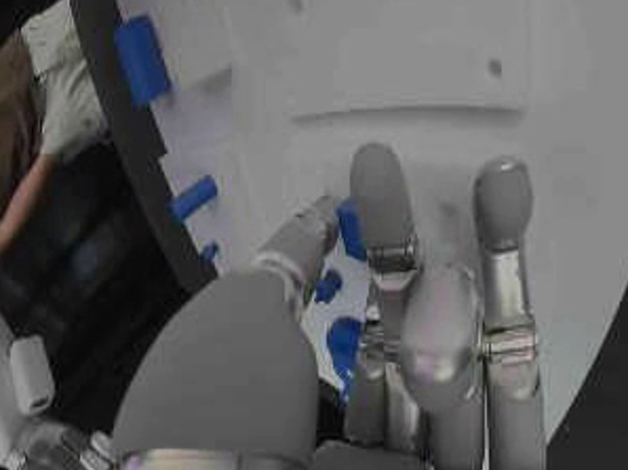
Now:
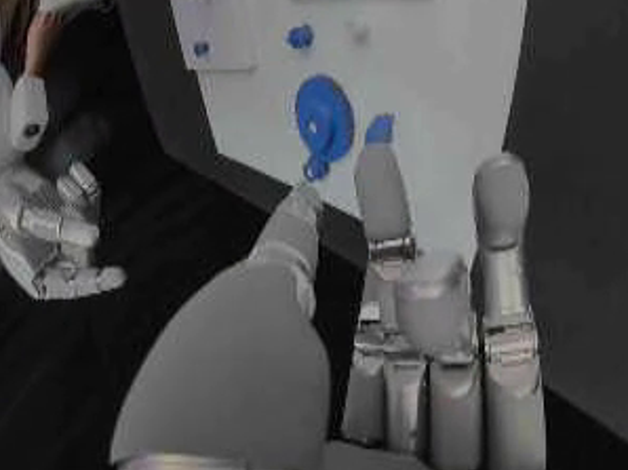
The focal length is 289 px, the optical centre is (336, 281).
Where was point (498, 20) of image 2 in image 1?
[577, 329]
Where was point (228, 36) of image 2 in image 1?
[240, 251]
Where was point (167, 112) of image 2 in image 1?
[181, 262]
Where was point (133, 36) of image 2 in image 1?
[136, 183]
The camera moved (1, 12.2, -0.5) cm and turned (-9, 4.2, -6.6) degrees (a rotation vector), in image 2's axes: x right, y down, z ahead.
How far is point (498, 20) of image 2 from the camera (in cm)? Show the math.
In image 1: (577, 329)
Lens distortion: too large to triangulate
Estimated depth ≈ 11.5 cm
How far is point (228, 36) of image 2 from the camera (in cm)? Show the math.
In image 1: (240, 251)
Lens distortion: too large to triangulate
Estimated depth ≈ 23.2 cm
